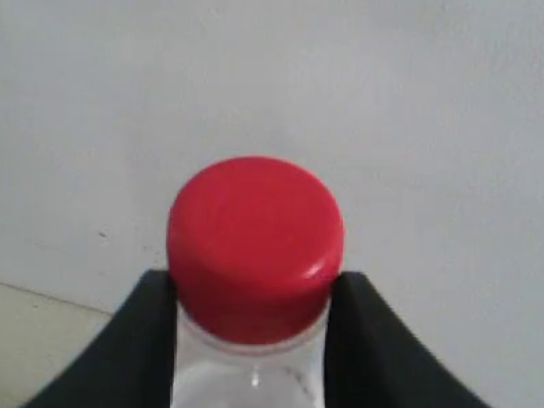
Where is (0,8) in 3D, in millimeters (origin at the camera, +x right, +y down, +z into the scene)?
(-99, -71, 239)

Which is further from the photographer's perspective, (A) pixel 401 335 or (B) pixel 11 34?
(B) pixel 11 34

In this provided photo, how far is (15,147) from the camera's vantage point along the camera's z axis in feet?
0.977

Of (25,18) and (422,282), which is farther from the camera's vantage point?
(422,282)

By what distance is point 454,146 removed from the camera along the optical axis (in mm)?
235

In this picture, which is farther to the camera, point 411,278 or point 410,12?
point 411,278

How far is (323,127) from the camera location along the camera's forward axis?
243 mm

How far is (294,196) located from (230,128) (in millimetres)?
144

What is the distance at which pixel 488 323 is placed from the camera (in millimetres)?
307

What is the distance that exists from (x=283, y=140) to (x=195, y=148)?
0.039 meters

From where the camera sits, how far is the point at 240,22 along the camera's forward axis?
21.8 cm

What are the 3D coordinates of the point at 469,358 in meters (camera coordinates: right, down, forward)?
(0.095, 0.073, 0.333)

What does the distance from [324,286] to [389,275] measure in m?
0.196

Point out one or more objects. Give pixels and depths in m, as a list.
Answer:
- red screw cap [255,246]: 0.110 m

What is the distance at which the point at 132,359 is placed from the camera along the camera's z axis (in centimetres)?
9.3

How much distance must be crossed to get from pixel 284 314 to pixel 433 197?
0.162 metres

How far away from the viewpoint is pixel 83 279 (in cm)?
37.0

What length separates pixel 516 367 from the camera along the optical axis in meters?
0.329
